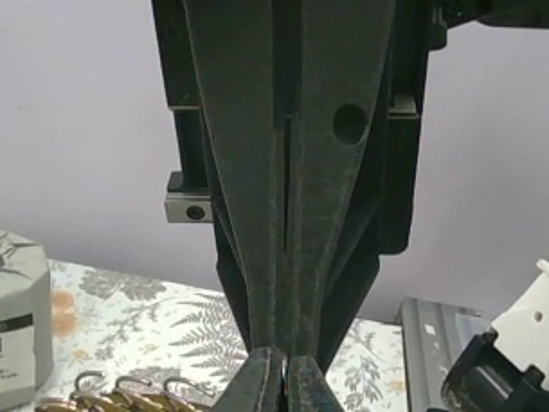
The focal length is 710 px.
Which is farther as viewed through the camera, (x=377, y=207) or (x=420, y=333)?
(x=420, y=333)

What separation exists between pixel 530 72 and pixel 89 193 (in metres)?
0.475

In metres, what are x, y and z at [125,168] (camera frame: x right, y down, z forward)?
(-0.159, -0.039, 0.768)

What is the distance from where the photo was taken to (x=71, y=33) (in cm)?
71.8

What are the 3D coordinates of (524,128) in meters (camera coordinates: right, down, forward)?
(0.254, -0.078, 0.721)

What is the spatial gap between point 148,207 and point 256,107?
627 mm

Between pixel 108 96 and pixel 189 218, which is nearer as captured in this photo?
pixel 189 218

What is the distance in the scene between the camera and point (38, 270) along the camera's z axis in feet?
1.836

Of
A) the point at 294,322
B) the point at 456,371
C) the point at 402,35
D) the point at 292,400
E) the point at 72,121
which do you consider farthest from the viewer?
the point at 72,121

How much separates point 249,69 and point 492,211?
64.0cm

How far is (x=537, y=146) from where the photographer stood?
727mm

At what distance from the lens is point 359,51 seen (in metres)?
0.167

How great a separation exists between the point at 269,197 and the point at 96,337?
0.541 meters

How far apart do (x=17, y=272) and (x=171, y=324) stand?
196 mm

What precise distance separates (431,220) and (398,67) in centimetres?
58.8

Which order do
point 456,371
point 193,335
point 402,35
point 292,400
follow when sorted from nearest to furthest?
point 292,400 < point 402,35 < point 456,371 < point 193,335

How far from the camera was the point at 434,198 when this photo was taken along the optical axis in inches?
30.04

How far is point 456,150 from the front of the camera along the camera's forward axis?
73.7 centimetres

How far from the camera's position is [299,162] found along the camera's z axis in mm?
171

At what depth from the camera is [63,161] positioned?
77.3 cm

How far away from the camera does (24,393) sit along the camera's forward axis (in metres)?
0.565

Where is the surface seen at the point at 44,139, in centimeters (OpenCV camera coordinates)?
(-24.4, -6.9, 76.6)

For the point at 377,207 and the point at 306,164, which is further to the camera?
the point at 377,207
